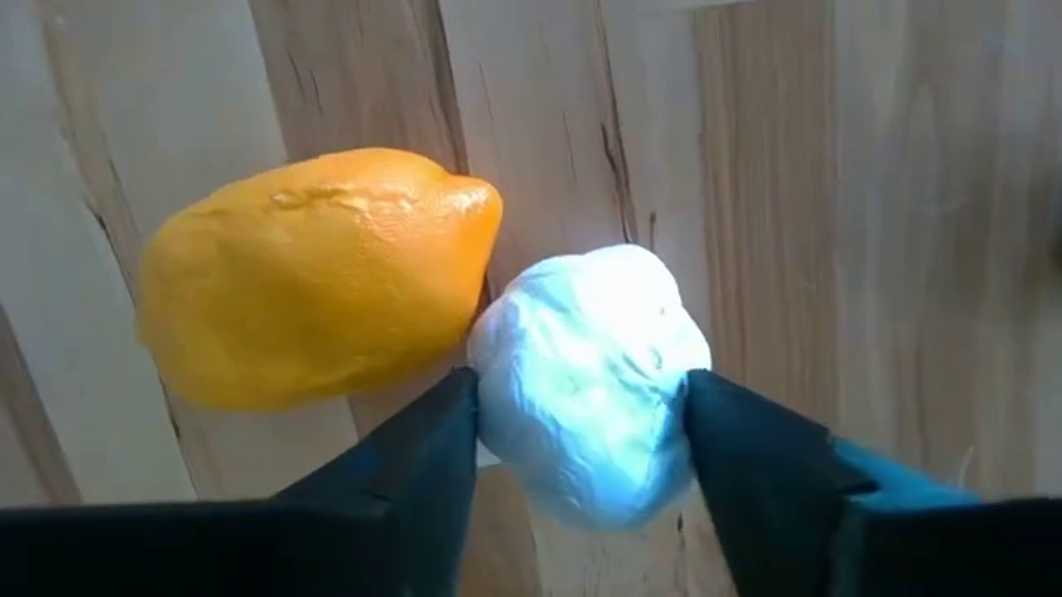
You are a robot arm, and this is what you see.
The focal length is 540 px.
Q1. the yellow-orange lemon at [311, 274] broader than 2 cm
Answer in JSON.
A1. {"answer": true}

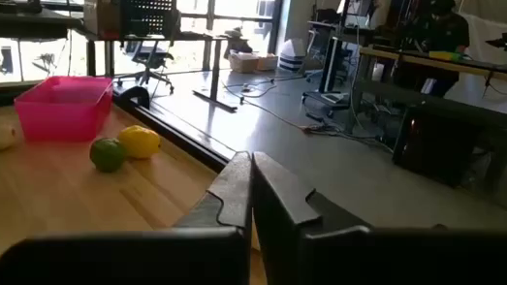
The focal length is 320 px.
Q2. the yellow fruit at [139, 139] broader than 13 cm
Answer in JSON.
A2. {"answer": false}

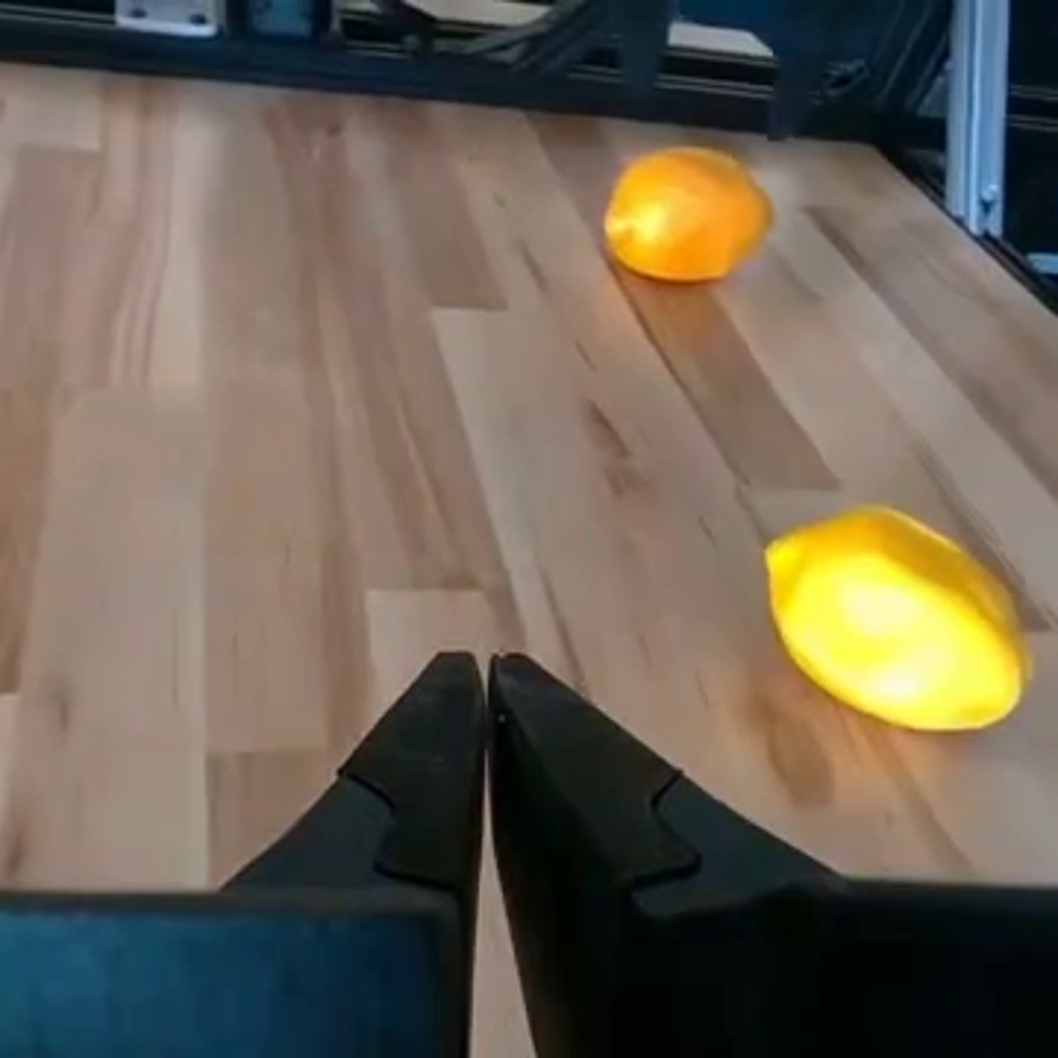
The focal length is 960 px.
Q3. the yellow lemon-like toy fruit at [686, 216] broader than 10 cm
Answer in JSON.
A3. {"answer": false}

